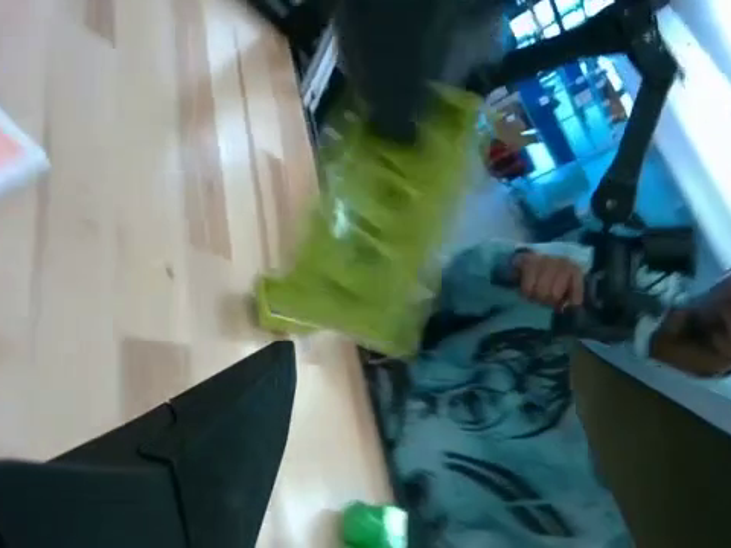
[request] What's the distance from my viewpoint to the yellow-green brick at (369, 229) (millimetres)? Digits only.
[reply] 121
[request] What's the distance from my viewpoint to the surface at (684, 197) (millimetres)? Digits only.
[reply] 3923
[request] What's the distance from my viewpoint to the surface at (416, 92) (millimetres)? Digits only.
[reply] 112
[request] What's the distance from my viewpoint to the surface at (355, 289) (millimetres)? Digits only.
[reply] 121
